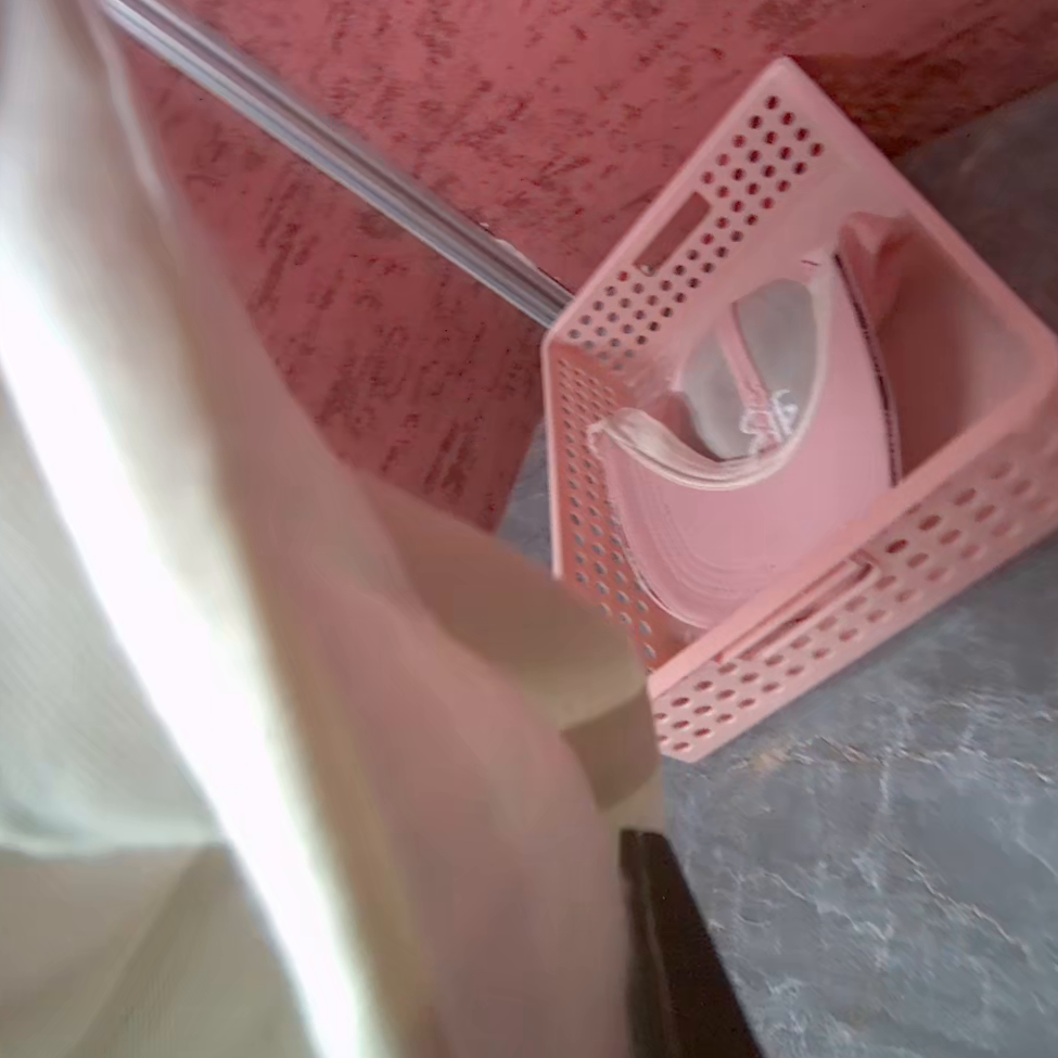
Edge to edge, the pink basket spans 26.0 centimeters.
